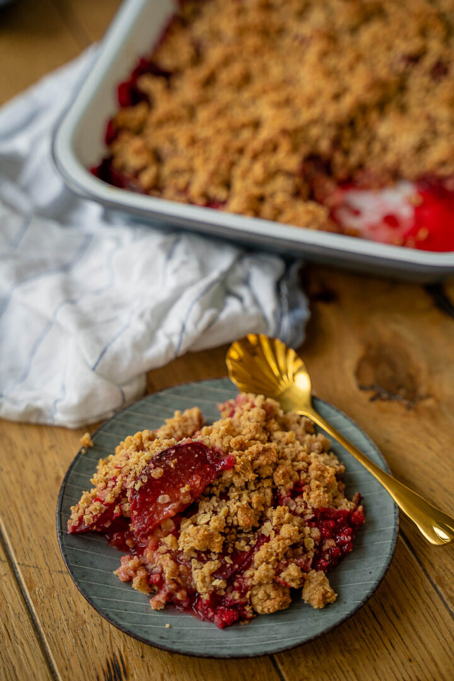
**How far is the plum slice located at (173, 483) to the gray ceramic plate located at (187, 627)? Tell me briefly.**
approx 6.6 cm

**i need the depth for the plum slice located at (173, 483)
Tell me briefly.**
Somewhere near 40.7 cm.

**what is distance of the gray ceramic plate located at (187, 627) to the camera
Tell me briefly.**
The gray ceramic plate located at (187, 627) sits about 39.4 cm away.

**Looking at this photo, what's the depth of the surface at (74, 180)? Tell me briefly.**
53.3 cm from the camera.

